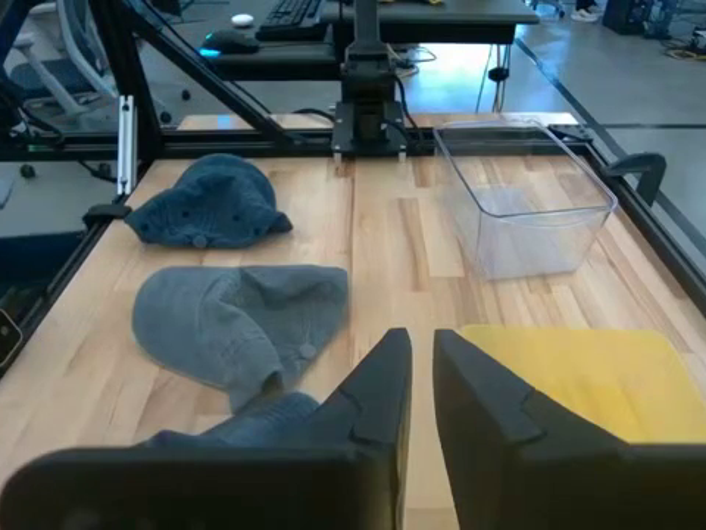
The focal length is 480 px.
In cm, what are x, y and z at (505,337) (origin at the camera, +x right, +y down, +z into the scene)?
(13.3, 6.4, 40.8)

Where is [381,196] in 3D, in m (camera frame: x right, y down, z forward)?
(0.043, -0.099, 0.691)

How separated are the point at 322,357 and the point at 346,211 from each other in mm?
256

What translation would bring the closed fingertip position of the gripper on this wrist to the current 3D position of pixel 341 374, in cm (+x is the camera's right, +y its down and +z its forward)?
(-2.6, 8.5, 34.4)

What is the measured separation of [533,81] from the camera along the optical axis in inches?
132.43

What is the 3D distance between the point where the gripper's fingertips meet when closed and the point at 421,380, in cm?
35.0

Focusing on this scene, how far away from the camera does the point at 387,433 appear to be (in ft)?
0.200

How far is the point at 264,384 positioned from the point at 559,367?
0.874 ft

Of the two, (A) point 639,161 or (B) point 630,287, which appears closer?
(B) point 630,287

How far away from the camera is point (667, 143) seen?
2617mm

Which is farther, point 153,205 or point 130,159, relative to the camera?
point 130,159

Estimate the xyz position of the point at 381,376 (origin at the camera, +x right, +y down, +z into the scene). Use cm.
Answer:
(0.5, 1.8, 7.8)

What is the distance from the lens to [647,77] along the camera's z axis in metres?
3.409

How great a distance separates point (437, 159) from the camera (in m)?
0.734

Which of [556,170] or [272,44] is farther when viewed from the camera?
[272,44]

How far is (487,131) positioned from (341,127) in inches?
9.46

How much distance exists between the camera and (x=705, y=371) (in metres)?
0.439

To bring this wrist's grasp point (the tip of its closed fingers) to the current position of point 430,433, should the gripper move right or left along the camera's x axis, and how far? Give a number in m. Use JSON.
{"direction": "right", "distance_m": 0.050}

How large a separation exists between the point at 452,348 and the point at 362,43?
713 millimetres

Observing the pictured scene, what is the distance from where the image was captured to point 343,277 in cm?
51.5

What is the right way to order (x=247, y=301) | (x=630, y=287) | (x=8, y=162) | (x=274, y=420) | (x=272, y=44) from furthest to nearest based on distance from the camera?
1. (x=272, y=44)
2. (x=8, y=162)
3. (x=630, y=287)
4. (x=247, y=301)
5. (x=274, y=420)

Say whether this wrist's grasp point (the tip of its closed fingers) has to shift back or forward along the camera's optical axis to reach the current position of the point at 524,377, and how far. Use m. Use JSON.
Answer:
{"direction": "forward", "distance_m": 0.318}

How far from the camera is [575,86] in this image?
330.9 cm

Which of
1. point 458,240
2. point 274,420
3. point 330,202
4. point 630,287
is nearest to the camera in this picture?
point 274,420

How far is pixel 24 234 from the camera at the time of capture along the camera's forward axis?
68.2 cm

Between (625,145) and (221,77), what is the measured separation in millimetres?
2600

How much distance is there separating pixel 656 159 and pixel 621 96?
300.3cm
